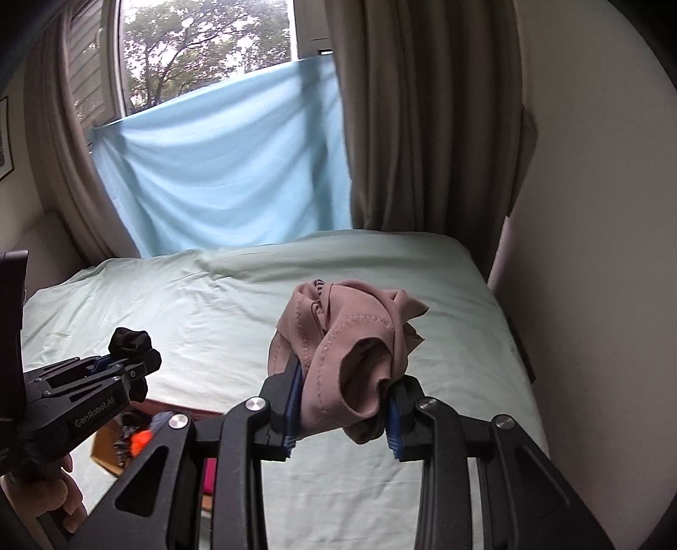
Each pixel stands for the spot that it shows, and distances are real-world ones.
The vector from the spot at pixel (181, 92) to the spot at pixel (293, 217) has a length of seventy-three centimetres.
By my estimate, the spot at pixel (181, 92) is sixty-three centimetres from the camera.
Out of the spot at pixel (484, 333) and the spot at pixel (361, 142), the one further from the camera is the spot at pixel (361, 142).
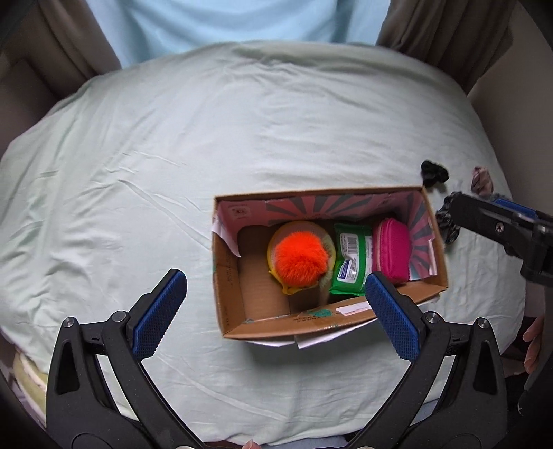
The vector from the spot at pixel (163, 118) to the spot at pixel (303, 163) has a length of thirty-seven centimetres.
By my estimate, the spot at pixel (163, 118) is forty-four centimetres from the camera.
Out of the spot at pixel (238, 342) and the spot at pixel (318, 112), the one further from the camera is the spot at pixel (318, 112).
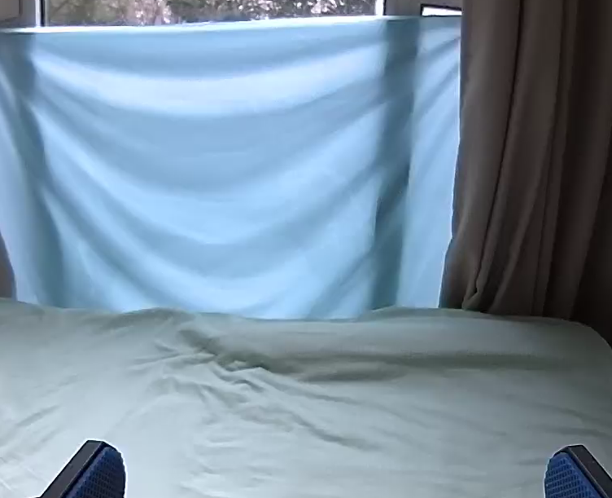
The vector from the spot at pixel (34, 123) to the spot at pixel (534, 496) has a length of one hundred twenty-six centimetres.
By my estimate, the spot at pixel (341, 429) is seventy-eight centimetres from the camera.
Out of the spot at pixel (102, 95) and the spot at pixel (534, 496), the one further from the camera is the spot at pixel (102, 95).
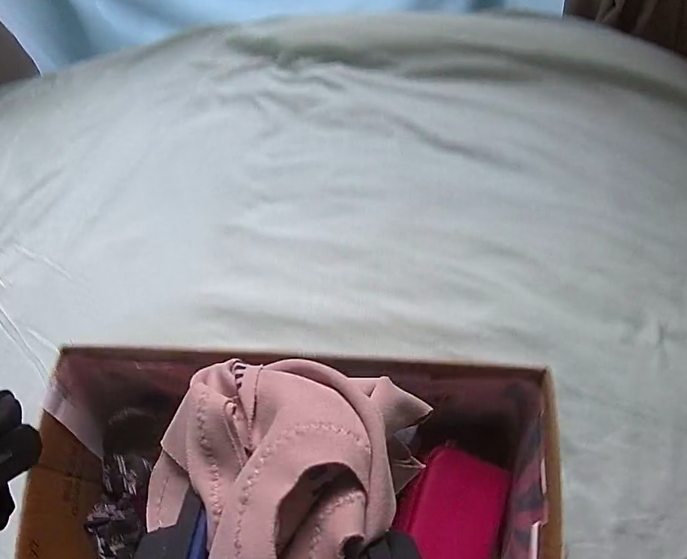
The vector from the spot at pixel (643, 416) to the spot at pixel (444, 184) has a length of twenty-seven centimetres.
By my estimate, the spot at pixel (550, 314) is thirty-four centimetres from the camera.
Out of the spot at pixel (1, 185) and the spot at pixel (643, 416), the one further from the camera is the spot at pixel (1, 185).
